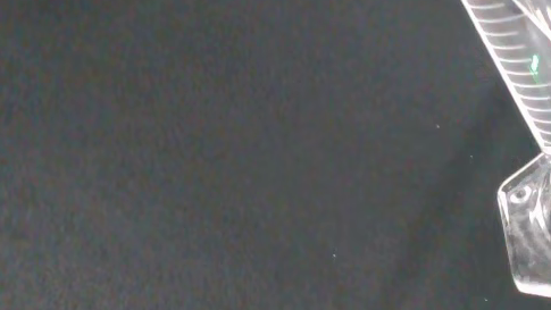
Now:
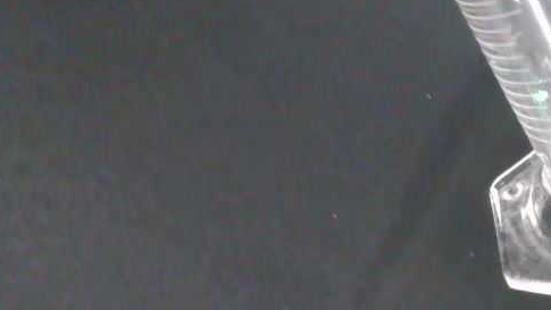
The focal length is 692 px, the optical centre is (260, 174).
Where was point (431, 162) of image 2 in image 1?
[438, 196]
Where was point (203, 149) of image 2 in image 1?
[188, 177]
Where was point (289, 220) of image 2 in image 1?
[282, 258]
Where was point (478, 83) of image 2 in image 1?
[489, 111]
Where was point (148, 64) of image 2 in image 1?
[128, 82]
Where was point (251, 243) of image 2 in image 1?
[240, 282]
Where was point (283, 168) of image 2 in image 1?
[276, 200]
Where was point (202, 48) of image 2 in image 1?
[188, 66]
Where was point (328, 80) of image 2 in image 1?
[326, 104]
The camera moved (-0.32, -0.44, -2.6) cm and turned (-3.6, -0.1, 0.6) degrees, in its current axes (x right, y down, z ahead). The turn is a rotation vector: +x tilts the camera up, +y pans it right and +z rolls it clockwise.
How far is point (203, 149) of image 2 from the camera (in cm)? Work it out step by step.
In image 1: (188, 177)
Lens distortion: small
Without the rotation = (188, 177) rotated by (3.6, 0.1, -0.6) degrees = (189, 134)
Shift in y = 134 - 149 = -15 px
Pixels from centre = 134 - 174 = -40 px
Depth = (focal length · move down - pixels from centre · move ahead) / shift = (692 · (-0.44) - (-40) · (-2.6)) / (-15) = (-304.48 - 104) / (-15) = -408.48 / (-15) = 27.2 cm
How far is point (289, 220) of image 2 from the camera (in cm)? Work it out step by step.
In image 1: (282, 258)
Lens distortion: small
Without the rotation = (282, 258) rotated by (3.6, 0.1, -0.6) degrees = (284, 214)
Shift in y = 214 - 220 = -6 px, too small to triangulate
Depth ≈ 28.9 cm
